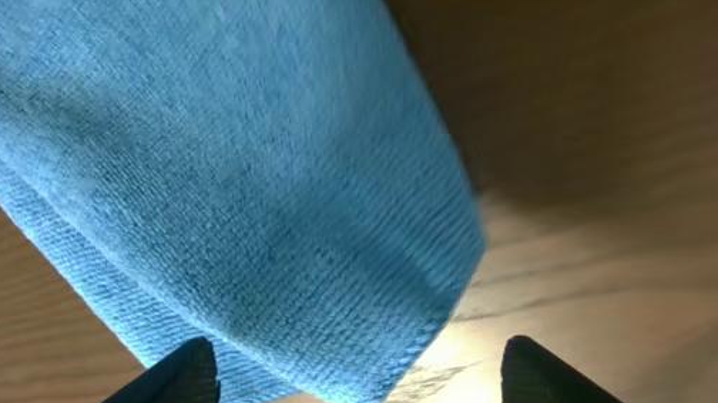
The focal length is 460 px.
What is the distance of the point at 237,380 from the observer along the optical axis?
0.149 meters

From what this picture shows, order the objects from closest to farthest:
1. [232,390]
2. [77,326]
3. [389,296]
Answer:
[389,296], [232,390], [77,326]

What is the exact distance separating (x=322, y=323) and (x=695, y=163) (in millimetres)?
99

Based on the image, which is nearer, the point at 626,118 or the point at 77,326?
the point at 626,118

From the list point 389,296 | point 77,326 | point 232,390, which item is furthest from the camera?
point 77,326

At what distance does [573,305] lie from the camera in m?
0.128

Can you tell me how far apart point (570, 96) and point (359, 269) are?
69 millimetres

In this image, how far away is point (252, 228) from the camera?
0.381ft

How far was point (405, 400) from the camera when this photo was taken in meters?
0.147

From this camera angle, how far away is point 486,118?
0.123 m

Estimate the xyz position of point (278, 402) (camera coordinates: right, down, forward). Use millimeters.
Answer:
(-28, 70, 159)

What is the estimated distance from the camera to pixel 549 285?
128 millimetres

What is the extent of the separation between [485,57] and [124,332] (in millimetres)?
141

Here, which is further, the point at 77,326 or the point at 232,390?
the point at 77,326

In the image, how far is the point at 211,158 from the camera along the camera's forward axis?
12.1cm

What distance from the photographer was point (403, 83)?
0.117 metres

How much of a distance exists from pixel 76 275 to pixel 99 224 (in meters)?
0.045

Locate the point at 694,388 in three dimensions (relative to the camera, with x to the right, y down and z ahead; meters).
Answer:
(0.091, 0.051, 0.125)

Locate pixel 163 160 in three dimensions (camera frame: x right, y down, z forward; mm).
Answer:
(-52, -11, 122)

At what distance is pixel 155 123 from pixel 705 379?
0.163 meters

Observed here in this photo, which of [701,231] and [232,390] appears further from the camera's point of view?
[232,390]

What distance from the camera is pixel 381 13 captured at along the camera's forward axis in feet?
0.390
